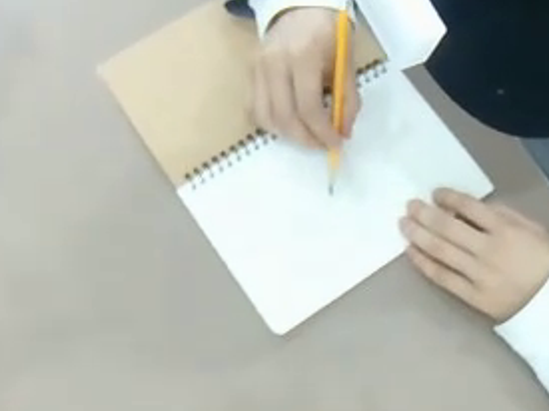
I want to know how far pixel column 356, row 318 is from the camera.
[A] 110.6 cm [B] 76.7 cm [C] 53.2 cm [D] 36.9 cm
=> [C] 53.2 cm
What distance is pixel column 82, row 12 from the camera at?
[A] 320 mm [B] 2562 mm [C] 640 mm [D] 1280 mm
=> [C] 640 mm
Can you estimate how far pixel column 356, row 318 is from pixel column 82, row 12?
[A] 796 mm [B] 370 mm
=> [B] 370 mm
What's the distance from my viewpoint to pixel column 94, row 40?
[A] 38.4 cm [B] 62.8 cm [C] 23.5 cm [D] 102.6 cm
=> [B] 62.8 cm
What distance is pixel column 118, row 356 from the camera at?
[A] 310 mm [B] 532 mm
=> [B] 532 mm
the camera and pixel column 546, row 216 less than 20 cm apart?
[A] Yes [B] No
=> [B] No
